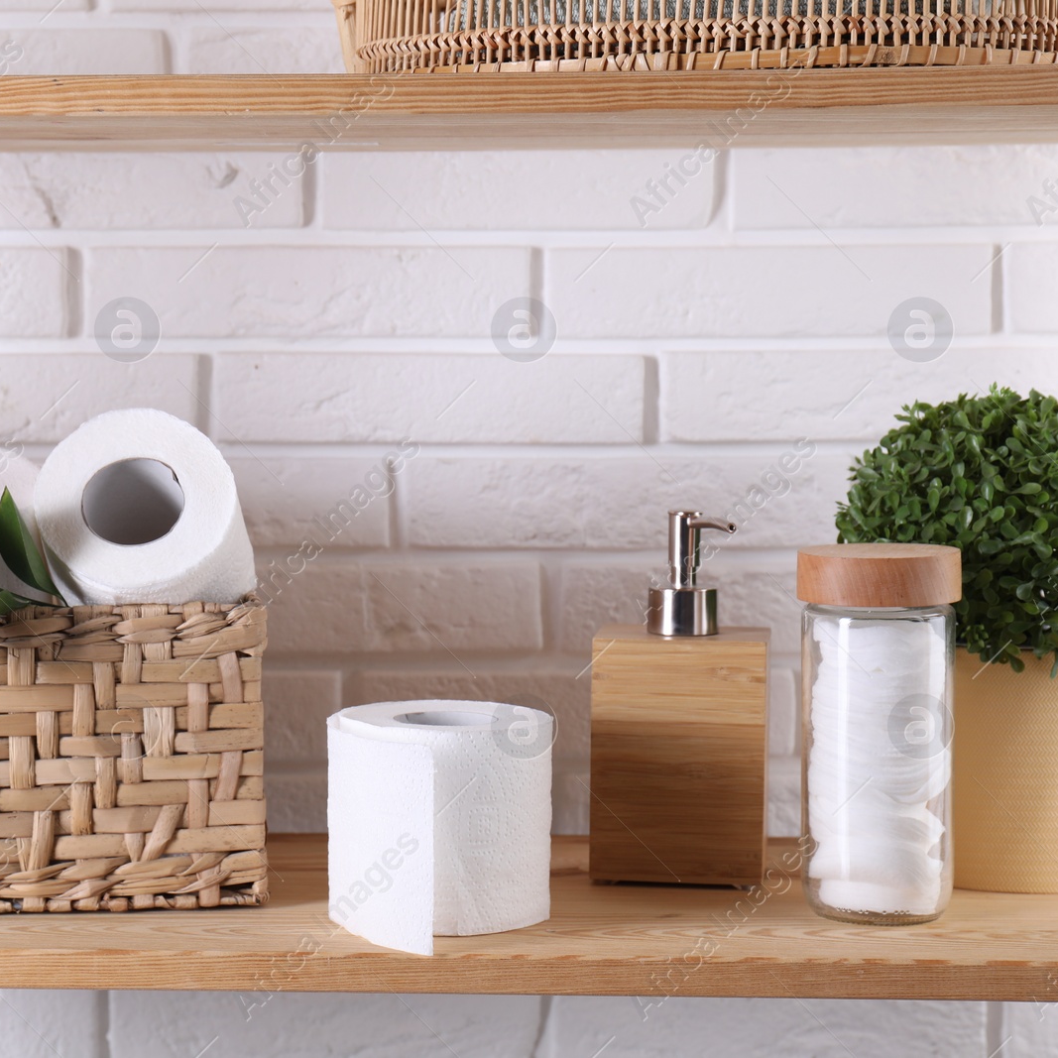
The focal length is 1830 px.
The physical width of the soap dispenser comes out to 3.4 inches.
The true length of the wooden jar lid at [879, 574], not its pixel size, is 2.9 inches.
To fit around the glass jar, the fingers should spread 2.7 inches.
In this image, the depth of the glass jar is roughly 33.4 inches.
